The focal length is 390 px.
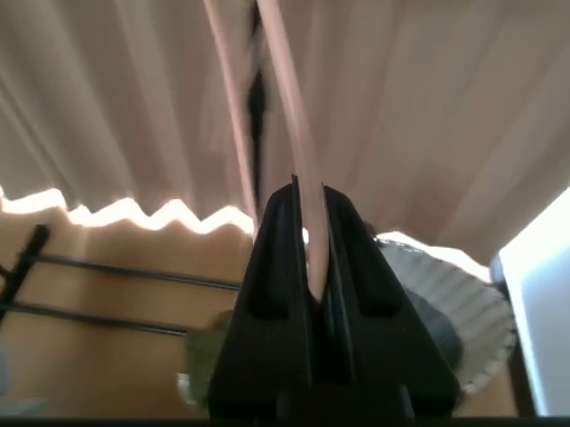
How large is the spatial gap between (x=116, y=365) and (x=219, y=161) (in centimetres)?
58.2

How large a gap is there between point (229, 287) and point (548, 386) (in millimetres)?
828

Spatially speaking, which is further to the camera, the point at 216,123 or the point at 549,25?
the point at 216,123

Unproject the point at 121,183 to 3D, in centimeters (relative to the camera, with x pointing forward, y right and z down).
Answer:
(109.3, -46.8, -8.7)

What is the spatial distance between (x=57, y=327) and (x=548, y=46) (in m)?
1.23

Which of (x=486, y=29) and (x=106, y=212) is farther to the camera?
(x=106, y=212)

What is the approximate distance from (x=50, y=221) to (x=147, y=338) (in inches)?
18.68

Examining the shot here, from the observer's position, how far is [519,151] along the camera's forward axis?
32.36 inches

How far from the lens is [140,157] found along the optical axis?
100.3cm

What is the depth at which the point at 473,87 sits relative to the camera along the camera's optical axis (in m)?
0.75

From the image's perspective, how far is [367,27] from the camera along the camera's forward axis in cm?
70.6

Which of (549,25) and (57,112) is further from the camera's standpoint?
(57,112)

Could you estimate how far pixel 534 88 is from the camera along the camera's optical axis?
711mm

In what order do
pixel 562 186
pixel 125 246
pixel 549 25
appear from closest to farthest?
pixel 549 25
pixel 562 186
pixel 125 246

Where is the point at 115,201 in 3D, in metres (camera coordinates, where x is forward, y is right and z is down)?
(1.165, -0.517, -0.038)

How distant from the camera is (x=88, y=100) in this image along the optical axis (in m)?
0.84

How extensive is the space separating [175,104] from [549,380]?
108.5 cm

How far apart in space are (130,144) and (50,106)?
18.8 centimetres

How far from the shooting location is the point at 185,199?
45.74 inches

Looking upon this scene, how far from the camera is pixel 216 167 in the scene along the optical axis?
41.64 inches

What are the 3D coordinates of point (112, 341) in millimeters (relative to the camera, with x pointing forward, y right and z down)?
(977, -444, 328)

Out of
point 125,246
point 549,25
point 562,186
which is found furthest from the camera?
point 125,246

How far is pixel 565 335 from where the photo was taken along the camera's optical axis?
87.7 cm
